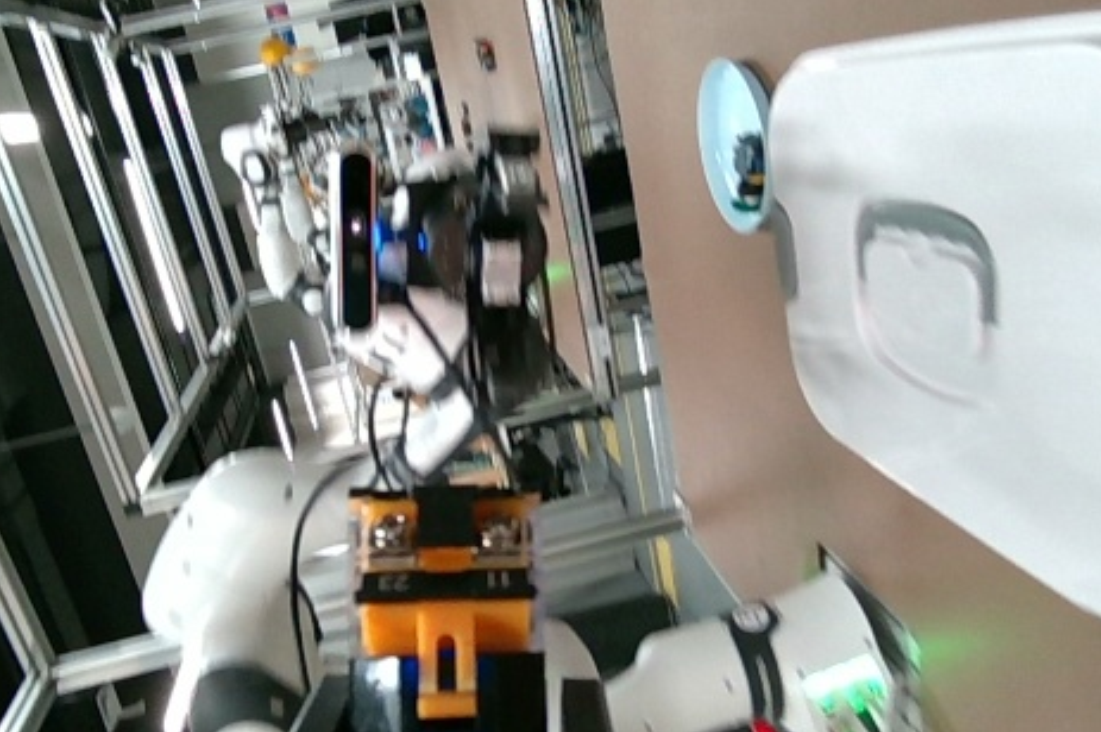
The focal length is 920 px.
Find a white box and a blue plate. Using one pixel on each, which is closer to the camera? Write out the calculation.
White box: pixel (1018, 324), depth ≈ 38.1 cm
Blue plate: pixel (731, 134), depth ≈ 101.1 cm
Comparison: 38.1 < 101.1
Closer: white box
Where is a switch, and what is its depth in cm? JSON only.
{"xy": [445, 597], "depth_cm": 13.8}
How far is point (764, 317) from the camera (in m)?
1.080
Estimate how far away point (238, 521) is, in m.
0.675
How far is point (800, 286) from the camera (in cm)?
58.5
